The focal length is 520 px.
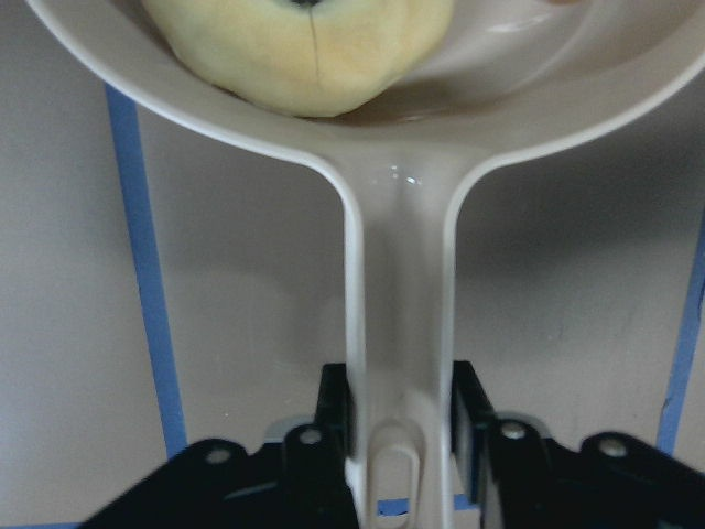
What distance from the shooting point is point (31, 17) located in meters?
0.178

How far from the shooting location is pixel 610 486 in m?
0.099

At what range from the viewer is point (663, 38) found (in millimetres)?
164

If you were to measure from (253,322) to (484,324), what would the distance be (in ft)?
0.331

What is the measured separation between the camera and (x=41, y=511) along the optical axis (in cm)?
24.4

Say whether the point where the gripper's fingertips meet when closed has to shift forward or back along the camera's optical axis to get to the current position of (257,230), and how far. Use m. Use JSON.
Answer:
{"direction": "forward", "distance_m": 0.049}

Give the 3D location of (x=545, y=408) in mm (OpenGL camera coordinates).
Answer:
(88, -69, -246)

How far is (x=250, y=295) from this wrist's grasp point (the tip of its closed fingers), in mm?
86

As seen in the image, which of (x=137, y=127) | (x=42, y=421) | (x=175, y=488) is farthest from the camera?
(x=42, y=421)

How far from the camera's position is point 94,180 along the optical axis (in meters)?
0.197

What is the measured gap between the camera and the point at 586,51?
187mm

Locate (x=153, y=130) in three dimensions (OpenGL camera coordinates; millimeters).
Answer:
(-78, 50, -193)

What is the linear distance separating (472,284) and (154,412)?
0.500 feet

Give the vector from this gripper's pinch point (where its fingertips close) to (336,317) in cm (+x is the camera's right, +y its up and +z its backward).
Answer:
(-2.2, 1.5, -6.4)

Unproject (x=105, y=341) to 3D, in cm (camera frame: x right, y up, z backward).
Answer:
(-10.9, -3.3, -21.9)

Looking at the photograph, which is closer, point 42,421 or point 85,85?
point 85,85

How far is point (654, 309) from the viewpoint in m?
0.233

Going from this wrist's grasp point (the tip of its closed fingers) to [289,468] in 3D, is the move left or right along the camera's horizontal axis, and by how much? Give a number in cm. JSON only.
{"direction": "left", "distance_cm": 2.5}

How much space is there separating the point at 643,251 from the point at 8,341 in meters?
0.274

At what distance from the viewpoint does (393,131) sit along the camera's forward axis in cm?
17.6

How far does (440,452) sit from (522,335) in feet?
0.334

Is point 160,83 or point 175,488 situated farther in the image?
point 160,83

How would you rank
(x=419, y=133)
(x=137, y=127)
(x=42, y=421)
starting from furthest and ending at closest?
(x=42, y=421)
(x=137, y=127)
(x=419, y=133)

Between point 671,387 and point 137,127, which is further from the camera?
point 671,387

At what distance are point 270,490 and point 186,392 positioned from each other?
14.5 centimetres

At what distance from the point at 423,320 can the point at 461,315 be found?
0.079 meters

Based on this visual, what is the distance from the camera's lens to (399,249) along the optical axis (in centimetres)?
15.4
